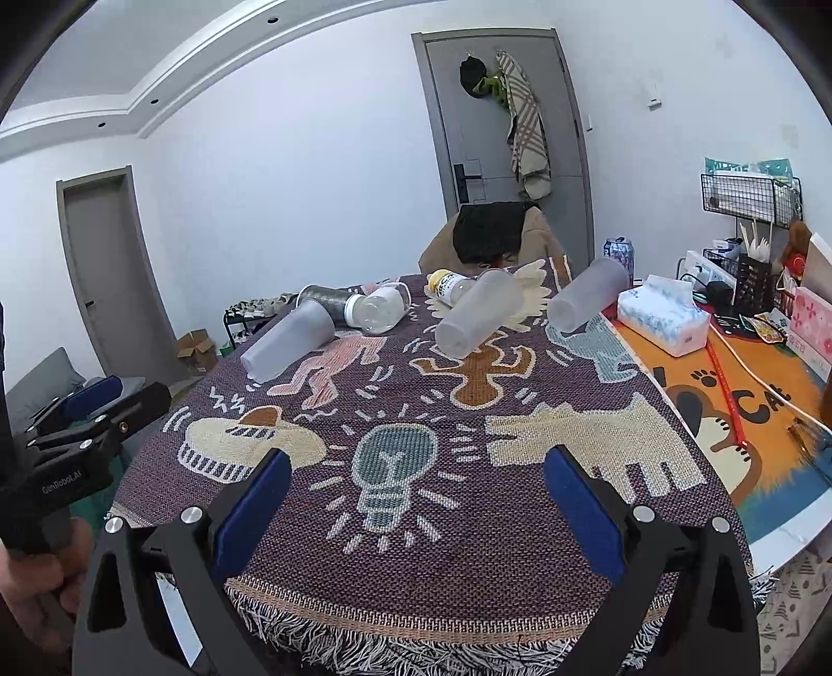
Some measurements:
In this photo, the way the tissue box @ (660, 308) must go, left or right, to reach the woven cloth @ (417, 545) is left.
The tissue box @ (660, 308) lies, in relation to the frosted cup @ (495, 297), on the right side of it in the image.
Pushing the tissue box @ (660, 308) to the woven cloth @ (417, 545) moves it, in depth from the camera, closer
